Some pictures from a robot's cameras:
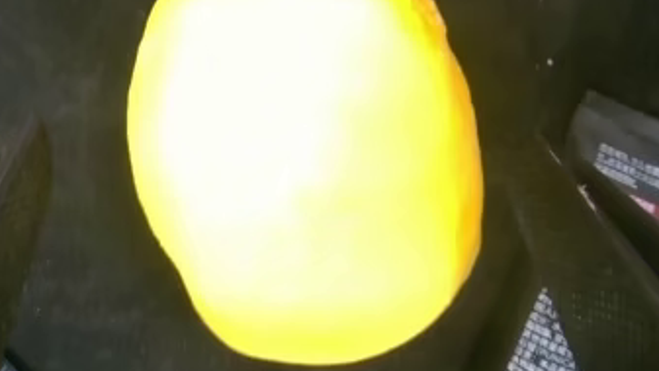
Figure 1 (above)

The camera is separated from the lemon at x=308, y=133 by 3.5 in.
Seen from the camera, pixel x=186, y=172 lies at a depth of 3.7 in.
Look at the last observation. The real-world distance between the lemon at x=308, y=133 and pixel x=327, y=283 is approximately 1.0 in.
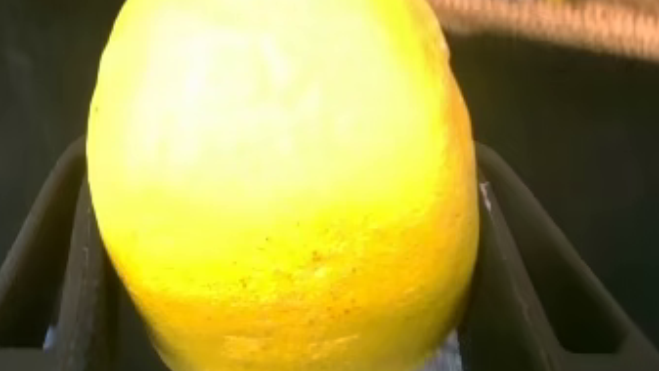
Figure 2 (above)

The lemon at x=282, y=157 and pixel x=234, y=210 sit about 0.4 in from each other.
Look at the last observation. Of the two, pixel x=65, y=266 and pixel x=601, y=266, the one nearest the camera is pixel x=65, y=266.
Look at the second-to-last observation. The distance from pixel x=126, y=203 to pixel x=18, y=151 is 1.9 in.
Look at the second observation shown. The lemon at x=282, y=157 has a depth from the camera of 3.3 in.
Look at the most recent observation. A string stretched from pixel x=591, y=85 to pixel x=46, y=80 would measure 8.8 in.
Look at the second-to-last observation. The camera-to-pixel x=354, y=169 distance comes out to 3.6 in.
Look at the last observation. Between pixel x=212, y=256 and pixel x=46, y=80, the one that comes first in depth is pixel x=212, y=256.
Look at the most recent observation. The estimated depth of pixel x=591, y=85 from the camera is 10.5 in.
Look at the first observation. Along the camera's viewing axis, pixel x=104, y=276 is 6.3 in out.
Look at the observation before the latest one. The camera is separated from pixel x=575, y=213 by 4.2 in.
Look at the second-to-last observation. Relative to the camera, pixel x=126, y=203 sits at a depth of 5.9 in.
